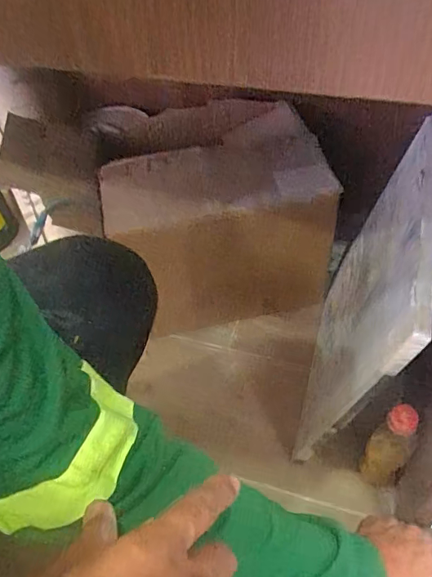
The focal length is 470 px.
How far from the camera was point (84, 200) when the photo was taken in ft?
2.249

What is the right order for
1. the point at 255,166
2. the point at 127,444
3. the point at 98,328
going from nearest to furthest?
the point at 127,444 < the point at 98,328 < the point at 255,166

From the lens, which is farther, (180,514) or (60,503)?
(60,503)

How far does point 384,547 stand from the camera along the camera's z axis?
46.5 cm

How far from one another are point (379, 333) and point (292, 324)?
372mm

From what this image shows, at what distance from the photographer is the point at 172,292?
751 mm

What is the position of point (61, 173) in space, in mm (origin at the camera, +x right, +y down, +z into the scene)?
(-232, -173, 716)

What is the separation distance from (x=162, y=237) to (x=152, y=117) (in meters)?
0.334

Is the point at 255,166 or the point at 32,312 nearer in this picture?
the point at 32,312

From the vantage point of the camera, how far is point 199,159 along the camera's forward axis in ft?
2.470

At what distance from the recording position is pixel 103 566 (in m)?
0.205

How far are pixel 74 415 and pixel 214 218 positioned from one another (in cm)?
40.5

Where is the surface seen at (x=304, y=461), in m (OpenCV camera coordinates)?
(0.126, 0.247, 0.673)

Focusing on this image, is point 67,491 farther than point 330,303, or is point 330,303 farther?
point 330,303

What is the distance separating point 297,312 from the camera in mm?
838

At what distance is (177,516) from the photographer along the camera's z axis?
242 millimetres

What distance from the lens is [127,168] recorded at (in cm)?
70.9

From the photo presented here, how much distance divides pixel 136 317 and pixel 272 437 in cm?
30.8

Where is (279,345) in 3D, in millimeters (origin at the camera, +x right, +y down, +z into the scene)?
(108, 96, 799)

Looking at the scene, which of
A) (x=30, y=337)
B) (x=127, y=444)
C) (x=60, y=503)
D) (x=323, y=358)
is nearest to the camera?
(x=30, y=337)

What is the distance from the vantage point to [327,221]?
70.1 centimetres

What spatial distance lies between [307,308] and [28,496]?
610mm

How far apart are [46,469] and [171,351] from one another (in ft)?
1.712
